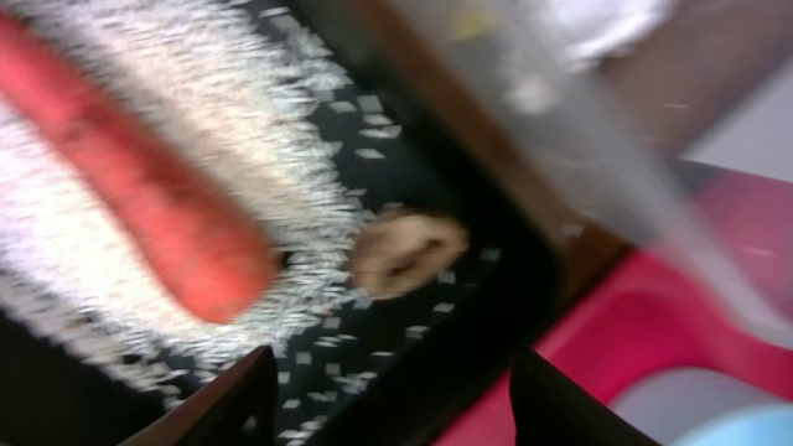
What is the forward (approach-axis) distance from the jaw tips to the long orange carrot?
Roughly 0.043 metres
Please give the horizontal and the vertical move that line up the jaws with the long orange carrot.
Left: 0.062 metres, up: 0.008 metres
